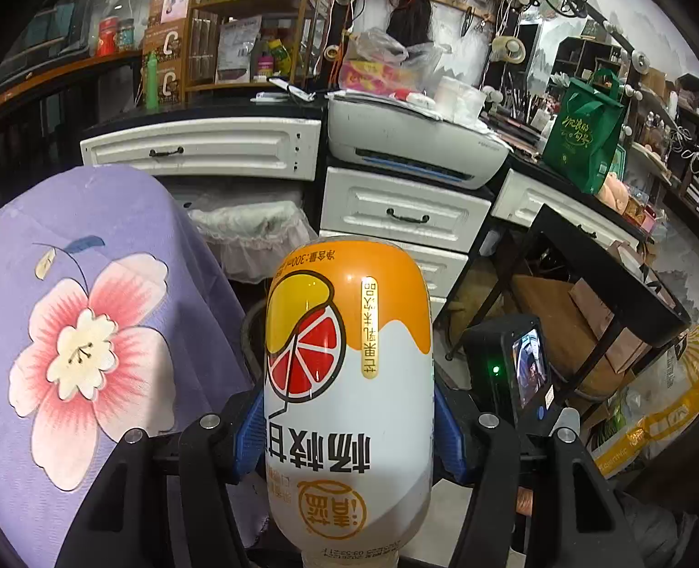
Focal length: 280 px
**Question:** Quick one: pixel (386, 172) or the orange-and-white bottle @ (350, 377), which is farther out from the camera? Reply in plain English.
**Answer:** Of the orange-and-white bottle @ (350, 377) and pixel (386, 172), the more distant from the viewpoint is pixel (386, 172).

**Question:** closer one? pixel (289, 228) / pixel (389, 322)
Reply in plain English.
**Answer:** For pixel (289, 228) versus pixel (389, 322), closer to the camera is pixel (389, 322).

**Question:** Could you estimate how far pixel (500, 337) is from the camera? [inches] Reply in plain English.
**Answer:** Pixel (500, 337) has a depth from the camera of 5.4 in.

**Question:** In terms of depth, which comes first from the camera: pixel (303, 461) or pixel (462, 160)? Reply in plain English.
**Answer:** Between pixel (462, 160) and pixel (303, 461), the nearer to the camera turns out to be pixel (303, 461).

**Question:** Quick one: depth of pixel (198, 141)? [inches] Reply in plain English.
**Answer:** Looking through the camera, pixel (198, 141) is about 21.4 in away.

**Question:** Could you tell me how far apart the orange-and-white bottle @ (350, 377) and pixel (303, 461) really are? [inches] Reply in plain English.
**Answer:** The orange-and-white bottle @ (350, 377) and pixel (303, 461) sit about 1.1 in from each other.

